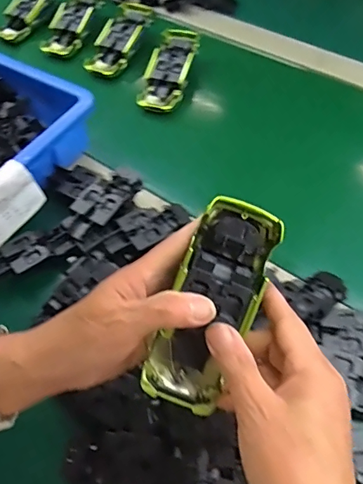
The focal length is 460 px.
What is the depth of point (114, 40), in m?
0.685
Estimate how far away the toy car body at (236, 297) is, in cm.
29.7
